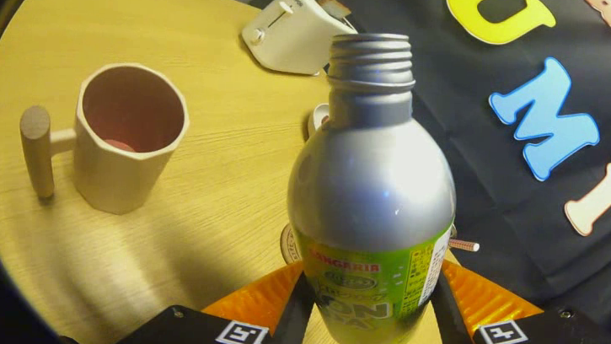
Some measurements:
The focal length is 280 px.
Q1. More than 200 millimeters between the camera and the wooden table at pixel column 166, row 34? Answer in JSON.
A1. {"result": true}

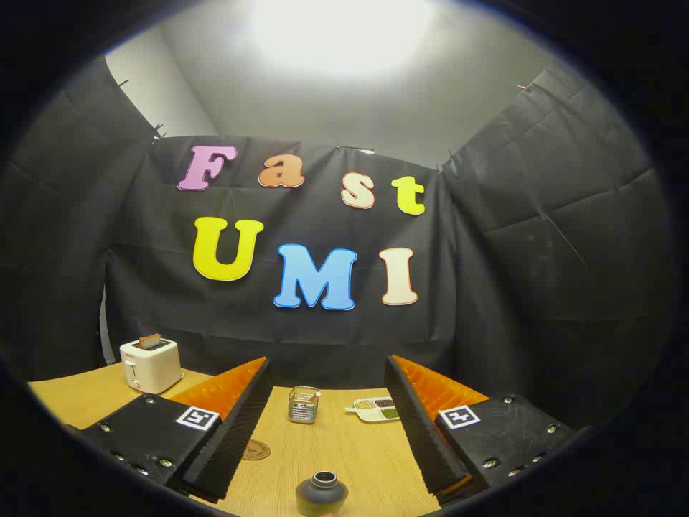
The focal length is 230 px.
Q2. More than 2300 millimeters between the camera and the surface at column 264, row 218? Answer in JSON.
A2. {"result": false}

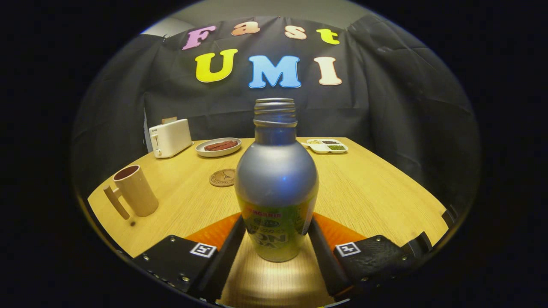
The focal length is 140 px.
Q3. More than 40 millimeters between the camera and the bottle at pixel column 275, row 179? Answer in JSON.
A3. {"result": true}

